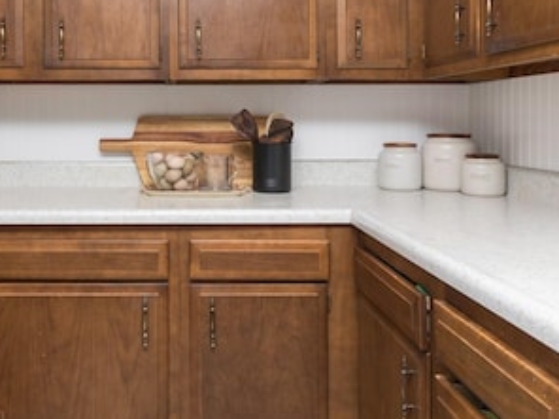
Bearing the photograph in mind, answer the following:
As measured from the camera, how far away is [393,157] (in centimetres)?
265

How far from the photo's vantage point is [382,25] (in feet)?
8.09

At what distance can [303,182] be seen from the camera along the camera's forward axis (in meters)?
2.76

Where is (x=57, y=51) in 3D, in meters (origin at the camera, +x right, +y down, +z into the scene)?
(-0.77, -0.55, 2.28)

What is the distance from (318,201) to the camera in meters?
2.34

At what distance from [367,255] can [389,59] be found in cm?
81

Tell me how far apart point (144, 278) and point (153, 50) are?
807mm

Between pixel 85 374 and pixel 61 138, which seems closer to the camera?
pixel 85 374

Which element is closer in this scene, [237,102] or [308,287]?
[308,287]

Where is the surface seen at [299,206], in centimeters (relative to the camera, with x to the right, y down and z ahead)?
(6, -1, 219)

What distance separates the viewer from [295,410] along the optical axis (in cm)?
219

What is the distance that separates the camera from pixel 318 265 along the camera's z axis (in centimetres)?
216

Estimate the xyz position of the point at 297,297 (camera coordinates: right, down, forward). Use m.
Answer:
(0.05, 0.26, 2.16)

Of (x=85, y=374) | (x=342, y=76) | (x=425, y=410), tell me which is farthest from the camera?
(x=342, y=76)

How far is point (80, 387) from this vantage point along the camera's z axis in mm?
2083

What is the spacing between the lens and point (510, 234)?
1.68 meters

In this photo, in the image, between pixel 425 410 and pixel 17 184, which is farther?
pixel 17 184

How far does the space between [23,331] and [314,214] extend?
3.14 feet

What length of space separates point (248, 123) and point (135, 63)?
1.54ft

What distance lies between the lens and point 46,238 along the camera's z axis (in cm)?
203

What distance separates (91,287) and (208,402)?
1.65ft

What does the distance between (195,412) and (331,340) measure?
471mm

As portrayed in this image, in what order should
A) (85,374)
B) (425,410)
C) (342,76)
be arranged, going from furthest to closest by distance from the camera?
(342,76)
(85,374)
(425,410)
